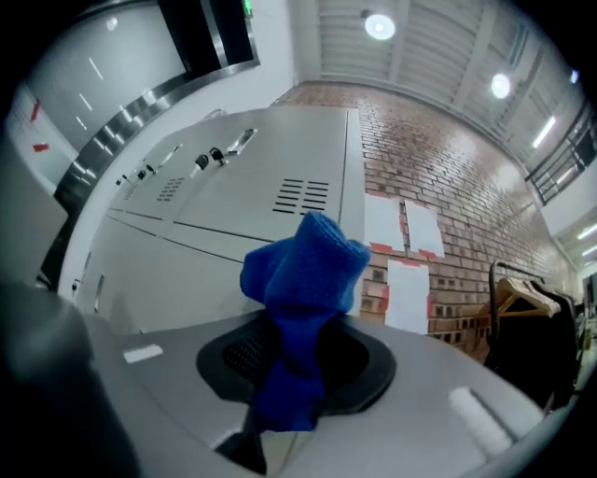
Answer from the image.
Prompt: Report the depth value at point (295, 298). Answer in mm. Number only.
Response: 74

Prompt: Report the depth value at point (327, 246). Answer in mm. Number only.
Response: 67

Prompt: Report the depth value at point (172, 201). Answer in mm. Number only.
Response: 215

